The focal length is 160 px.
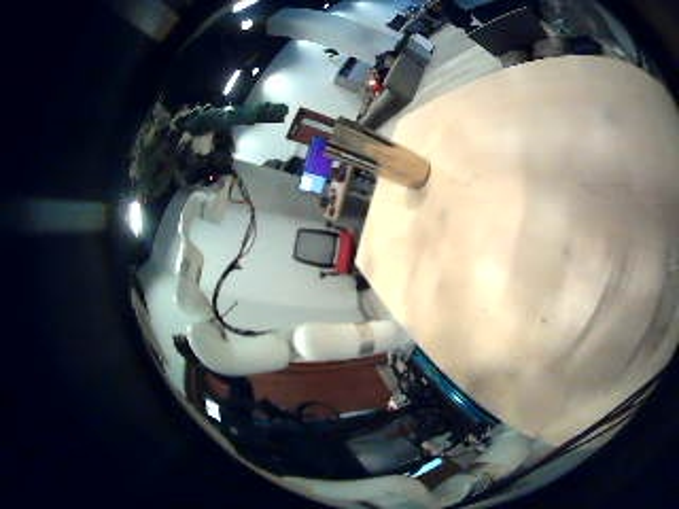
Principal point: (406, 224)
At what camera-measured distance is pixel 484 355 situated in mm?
211

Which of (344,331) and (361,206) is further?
(361,206)

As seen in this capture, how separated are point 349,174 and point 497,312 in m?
1.311

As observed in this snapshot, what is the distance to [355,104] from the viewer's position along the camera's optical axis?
3.321 m

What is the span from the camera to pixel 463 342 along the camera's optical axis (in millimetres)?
251

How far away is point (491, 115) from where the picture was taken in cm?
30.4

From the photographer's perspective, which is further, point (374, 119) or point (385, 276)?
point (374, 119)

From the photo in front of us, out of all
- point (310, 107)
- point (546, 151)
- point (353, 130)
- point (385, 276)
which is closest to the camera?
point (546, 151)

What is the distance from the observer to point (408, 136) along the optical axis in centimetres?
60.1

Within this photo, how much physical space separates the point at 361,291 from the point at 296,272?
3.010 feet

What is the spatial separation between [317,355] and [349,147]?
1.574ft

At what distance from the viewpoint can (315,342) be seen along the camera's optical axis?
0.266m

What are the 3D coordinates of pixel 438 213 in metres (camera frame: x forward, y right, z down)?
(0.388, 0.074, -0.027)

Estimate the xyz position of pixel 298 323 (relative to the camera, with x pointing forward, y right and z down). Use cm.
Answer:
(135.7, -122.7, 110.6)

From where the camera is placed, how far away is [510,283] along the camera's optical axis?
0.221 metres

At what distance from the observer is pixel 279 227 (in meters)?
1.812

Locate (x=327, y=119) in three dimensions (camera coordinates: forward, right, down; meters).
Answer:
(3.035, -1.873, -2.435)

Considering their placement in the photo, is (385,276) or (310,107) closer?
(385,276)

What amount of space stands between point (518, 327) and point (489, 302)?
6.7cm

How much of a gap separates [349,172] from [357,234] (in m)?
1.284

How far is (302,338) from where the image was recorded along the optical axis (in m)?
0.254

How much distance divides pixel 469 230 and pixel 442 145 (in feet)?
0.885

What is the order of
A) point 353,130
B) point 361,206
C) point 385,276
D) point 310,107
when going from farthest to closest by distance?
1. point 310,107
2. point 361,206
3. point 385,276
4. point 353,130
